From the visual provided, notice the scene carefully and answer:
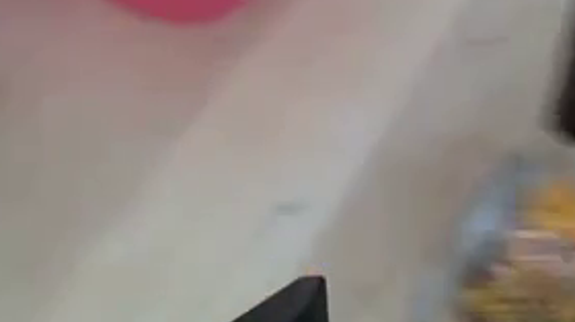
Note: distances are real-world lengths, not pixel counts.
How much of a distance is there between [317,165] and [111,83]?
0.06m

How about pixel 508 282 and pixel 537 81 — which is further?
pixel 537 81

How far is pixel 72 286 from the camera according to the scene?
6.39 inches

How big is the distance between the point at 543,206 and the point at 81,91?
0.422 feet

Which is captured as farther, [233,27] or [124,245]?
[233,27]

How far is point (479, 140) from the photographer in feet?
0.55

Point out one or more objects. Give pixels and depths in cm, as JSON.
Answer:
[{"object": "jar", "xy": [530, 286], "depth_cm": 11.1}]

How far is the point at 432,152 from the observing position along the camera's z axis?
167 millimetres

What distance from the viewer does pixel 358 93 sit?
179mm

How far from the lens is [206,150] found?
6.93 inches

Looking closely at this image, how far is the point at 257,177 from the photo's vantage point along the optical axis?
17.0 cm

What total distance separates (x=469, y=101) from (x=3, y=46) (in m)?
0.13

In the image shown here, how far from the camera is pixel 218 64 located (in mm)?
189

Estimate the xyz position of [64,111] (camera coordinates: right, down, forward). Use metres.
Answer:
(-0.057, -0.013, 0.188)

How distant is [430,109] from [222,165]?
0.182ft

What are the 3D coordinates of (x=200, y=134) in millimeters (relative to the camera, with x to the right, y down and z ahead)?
(-22, -7, 179)

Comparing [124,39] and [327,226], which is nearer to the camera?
[327,226]

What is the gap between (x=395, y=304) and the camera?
149mm
